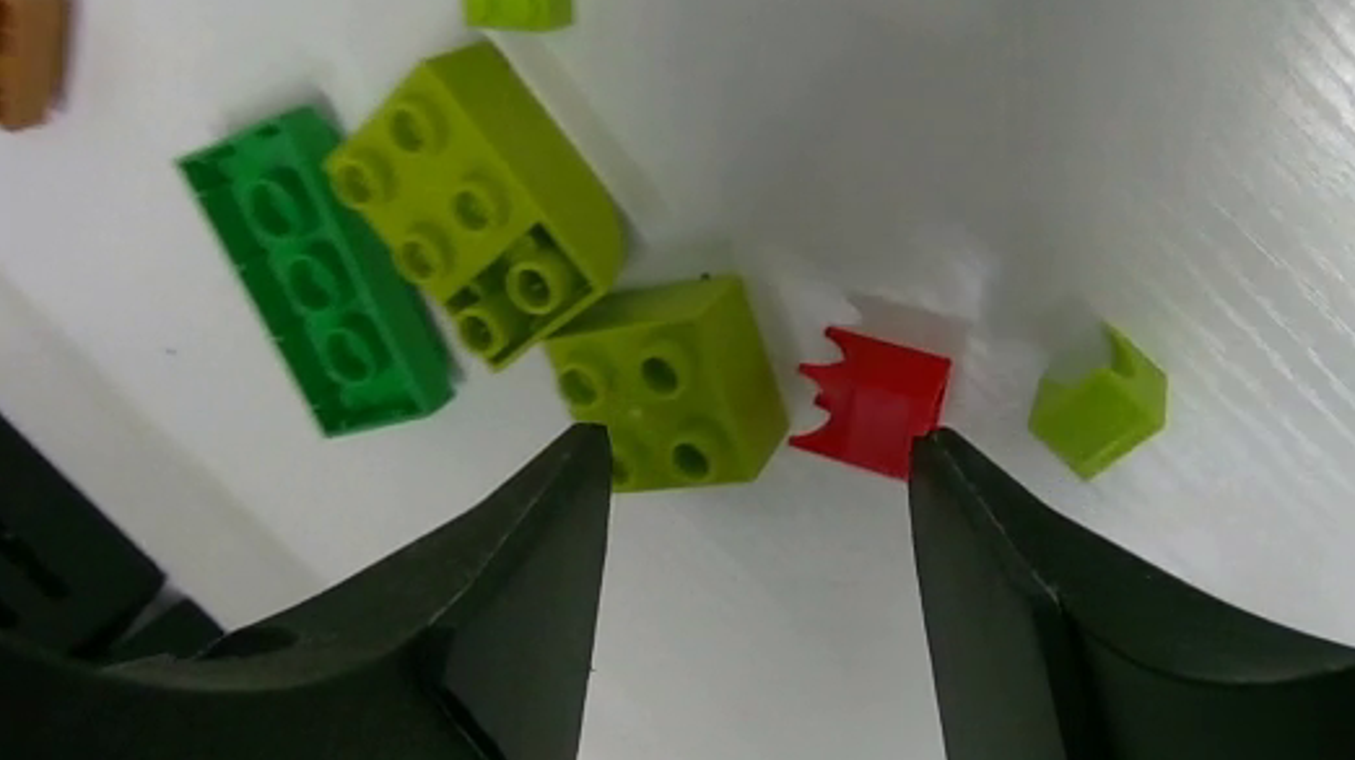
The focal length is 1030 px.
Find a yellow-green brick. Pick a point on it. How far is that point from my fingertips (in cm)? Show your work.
Where the fingertips would meet: pixel (757, 446), depth ≈ 14.9 cm
Yellow-green brick: pixel (494, 219), depth ≈ 16.5 cm
Forward = object depth - fingertip depth = 16.5 - 14.9 = 1.6 cm
Right of the fingertips ≈ -4.3 cm
Down from the fingertips ≈ -3.4 cm
Distance = √(forward² + right² + down²) = √(1.6² + (-4.3)² + (-3.4)²) = 5.7 cm
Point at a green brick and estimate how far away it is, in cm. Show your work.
Location: (356, 338)
Edge pixels: (248, 131), (393, 421)
Span in pixels = √((393 - 248)² + (421 - 131)²) = 324 px
True span ≈ 6.3 cm
Distance from the camera = focal length · true span / span in pixels = 1030 · 6.3 / 324 = 20.0 cm
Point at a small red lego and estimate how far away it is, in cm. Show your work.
Location: (881, 395)
Edge pixels: (849, 462), (884, 342)
Span in pixels = √((884 - 849)² + (462 - 342)²) = 125 px
True span ≈ 2.1 cm
Distance from the camera = focal length · true span / span in pixels = 1030 · 2.1 / 125 = 17.3 cm
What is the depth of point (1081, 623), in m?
0.077
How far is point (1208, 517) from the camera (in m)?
0.167
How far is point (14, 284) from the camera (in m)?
0.251
